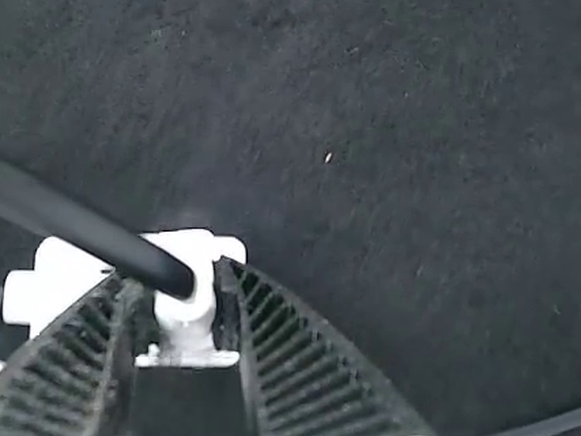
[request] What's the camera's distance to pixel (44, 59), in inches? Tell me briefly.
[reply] Along the camera's viewing axis, pixel (44, 59) is 6.3 inches out.
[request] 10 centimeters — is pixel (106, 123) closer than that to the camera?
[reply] No
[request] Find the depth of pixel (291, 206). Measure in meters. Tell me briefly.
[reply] The distance from the camera to pixel (291, 206) is 0.172 meters.
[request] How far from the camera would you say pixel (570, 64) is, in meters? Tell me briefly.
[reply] Seen from the camera, pixel (570, 64) lies at a depth of 0.196 meters.
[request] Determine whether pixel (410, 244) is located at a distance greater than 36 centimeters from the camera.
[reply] No
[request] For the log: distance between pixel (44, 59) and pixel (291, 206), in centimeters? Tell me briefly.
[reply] The Euclidean distance from pixel (44, 59) to pixel (291, 206) measures 7.8 centimeters.
